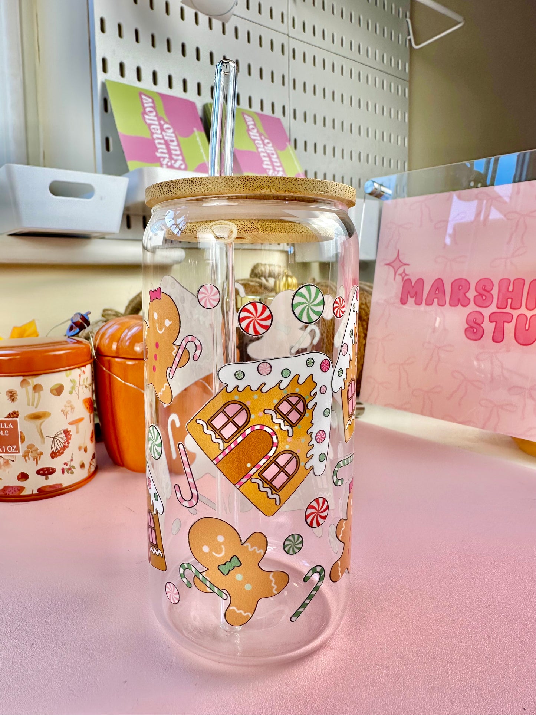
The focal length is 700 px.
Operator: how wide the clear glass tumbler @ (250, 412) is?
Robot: About 7.2 cm.
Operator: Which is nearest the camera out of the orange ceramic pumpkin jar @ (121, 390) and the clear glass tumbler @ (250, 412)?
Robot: The clear glass tumbler.
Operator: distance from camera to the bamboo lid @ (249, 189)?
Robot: About 21.9 cm.
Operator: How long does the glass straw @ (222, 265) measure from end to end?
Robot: About 20.5 cm.
